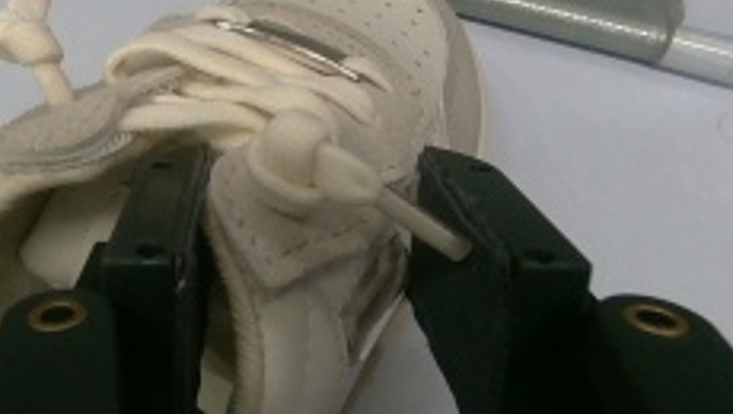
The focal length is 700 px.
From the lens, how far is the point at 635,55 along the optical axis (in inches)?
7.57

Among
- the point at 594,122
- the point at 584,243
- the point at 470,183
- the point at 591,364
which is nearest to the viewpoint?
the point at 591,364

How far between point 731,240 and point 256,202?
0.12 meters

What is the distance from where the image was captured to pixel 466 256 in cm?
8.5

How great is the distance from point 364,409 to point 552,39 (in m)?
0.12

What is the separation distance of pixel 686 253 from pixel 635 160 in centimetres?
2.5

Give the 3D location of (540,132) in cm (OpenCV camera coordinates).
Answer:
(4.1, -1.9, 17.9)

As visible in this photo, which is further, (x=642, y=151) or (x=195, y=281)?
(x=642, y=151)

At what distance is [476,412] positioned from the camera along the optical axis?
0.08m

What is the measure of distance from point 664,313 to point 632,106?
0.12 metres

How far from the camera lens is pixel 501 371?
7.8 cm

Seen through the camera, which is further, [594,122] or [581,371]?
[594,122]

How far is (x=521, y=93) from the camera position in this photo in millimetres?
186

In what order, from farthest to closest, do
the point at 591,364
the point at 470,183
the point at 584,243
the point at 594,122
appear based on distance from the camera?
1. the point at 594,122
2. the point at 584,243
3. the point at 470,183
4. the point at 591,364

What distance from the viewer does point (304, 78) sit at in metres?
0.11

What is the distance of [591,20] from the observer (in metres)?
0.19

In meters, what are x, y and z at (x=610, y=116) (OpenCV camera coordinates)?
(0.059, -0.023, 0.184)

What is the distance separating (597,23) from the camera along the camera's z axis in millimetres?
192

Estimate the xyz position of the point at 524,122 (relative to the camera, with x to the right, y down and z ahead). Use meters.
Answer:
(0.038, -0.021, 0.180)

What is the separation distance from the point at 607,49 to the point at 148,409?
6.41 inches

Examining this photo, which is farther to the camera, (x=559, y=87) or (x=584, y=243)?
(x=559, y=87)

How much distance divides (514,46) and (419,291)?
116mm

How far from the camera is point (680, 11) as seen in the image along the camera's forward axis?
20.4cm
